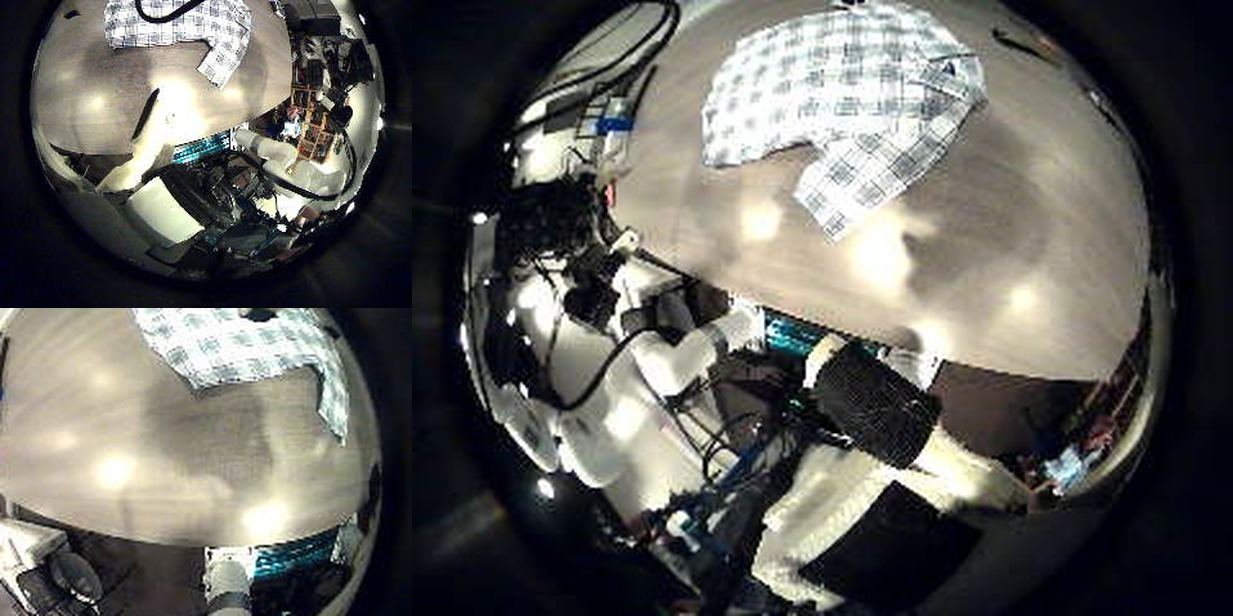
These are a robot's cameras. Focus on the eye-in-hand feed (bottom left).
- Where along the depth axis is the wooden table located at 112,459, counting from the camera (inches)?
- 11 inches.
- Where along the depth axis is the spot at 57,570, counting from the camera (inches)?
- 25 inches.
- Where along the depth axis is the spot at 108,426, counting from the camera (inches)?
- 10 inches.
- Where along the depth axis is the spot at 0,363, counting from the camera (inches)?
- 7 inches.
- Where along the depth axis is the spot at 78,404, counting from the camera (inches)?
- 10 inches.
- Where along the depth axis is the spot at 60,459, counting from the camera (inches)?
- 10 inches.
